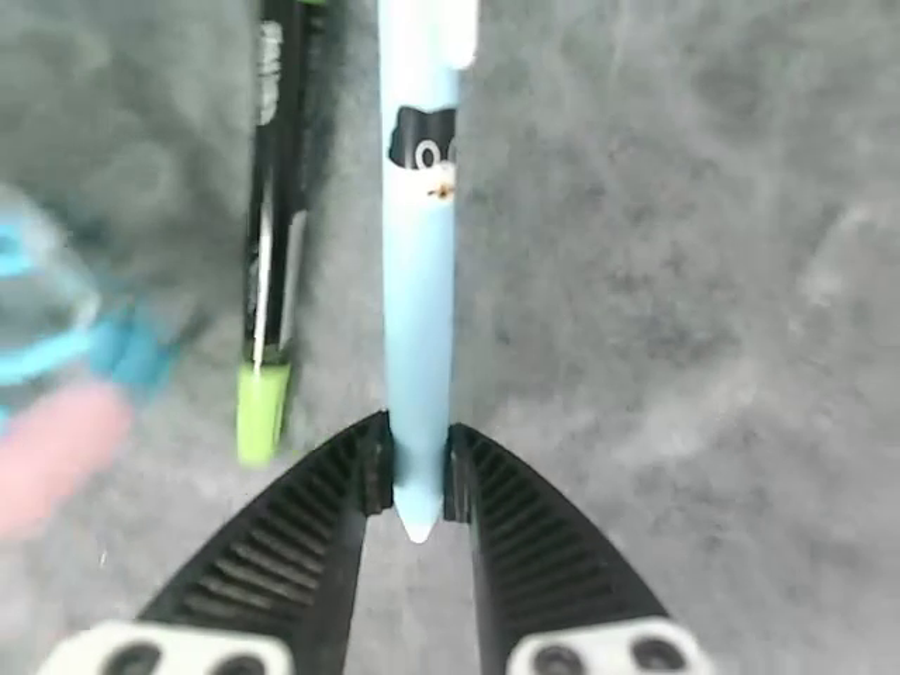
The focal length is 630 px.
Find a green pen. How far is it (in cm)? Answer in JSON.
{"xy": [291, 27], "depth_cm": 10.6}
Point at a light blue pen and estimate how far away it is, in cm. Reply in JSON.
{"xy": [414, 127], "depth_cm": 8.7}
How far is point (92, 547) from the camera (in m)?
0.174
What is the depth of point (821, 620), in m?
0.181
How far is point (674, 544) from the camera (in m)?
0.168
